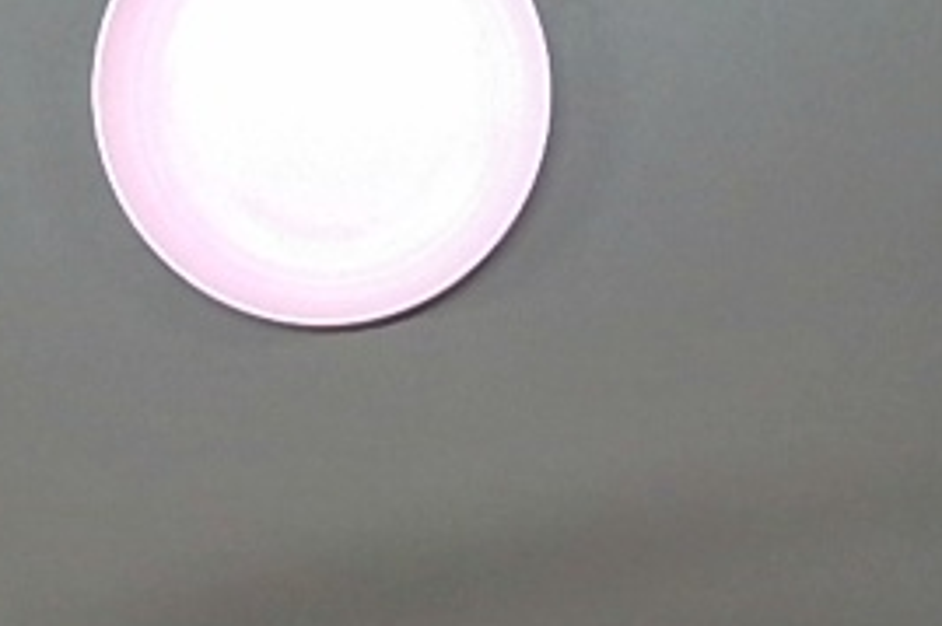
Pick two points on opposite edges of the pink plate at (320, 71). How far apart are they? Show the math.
True span ≈ 19.6 cm
Edge pixels: (96, 92), (548, 92)
Span in the image = 548 - 96 = 452 px
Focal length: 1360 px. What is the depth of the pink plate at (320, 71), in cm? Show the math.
Distance = focal length * true span / span in the image = 1360 * 19.6 / 452 = 59.0 cm
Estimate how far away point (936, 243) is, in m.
0.606
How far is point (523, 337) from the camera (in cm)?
61.8
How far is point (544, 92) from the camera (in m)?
0.583
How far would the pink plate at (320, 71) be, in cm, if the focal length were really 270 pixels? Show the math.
Distance = focal length * true span / span in the image = 270 * 19.6 / 452 = 11.7 cm
